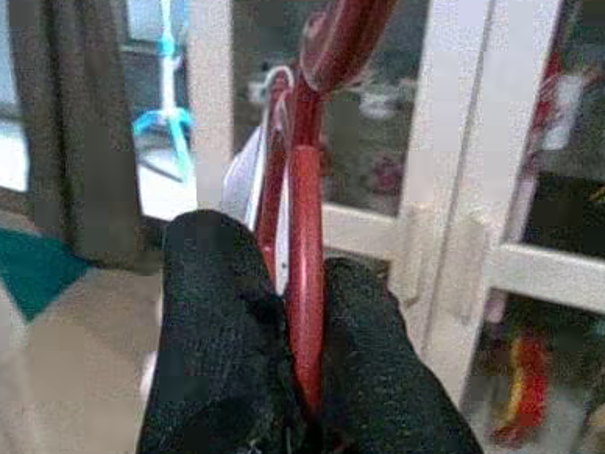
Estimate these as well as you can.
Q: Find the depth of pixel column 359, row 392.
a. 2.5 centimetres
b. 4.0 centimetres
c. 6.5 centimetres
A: c
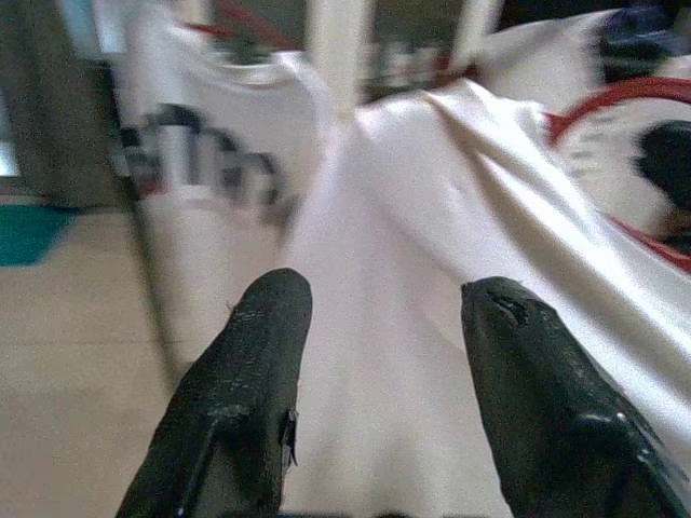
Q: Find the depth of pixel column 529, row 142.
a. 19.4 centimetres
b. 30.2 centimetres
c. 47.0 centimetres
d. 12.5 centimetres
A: a
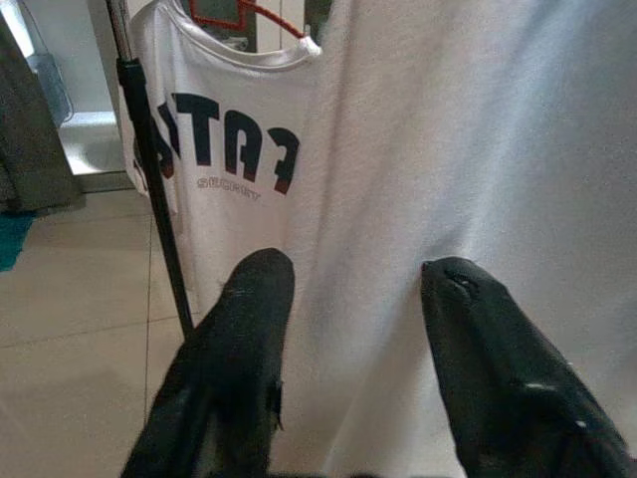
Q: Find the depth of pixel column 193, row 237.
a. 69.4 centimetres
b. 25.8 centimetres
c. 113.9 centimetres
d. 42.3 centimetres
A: a
